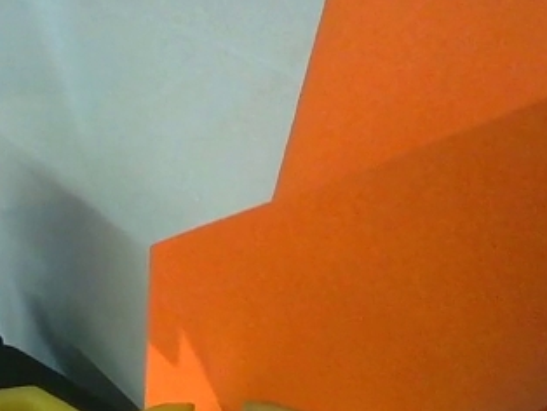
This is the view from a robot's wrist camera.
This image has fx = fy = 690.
distance the spot at pixel x=9, y=356 and the spot at pixel x=323, y=175
I need it in cm. Number only. 9.6
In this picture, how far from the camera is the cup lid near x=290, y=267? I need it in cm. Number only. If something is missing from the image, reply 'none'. none
paper visible? True or false? true
